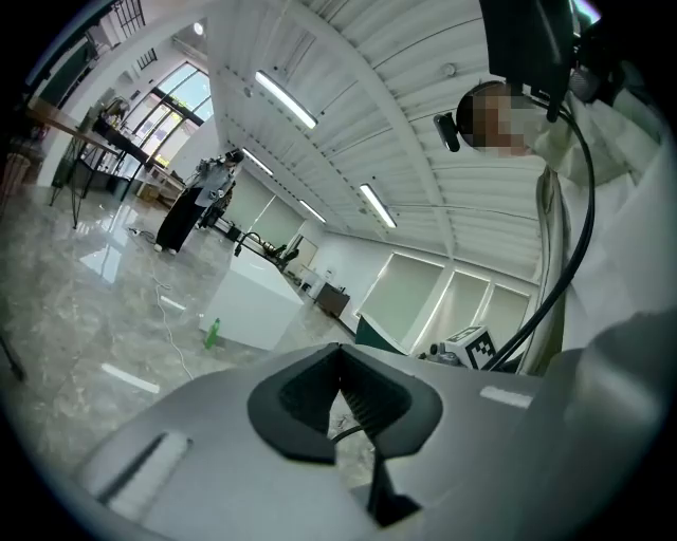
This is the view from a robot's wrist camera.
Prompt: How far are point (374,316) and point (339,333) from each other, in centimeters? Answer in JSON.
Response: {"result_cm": 97.9}

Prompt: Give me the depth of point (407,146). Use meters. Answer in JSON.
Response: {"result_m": 1.627}

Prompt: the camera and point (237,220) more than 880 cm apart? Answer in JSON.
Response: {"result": false}

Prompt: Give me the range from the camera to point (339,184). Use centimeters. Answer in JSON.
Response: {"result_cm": 338.8}

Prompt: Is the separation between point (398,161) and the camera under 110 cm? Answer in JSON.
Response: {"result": false}

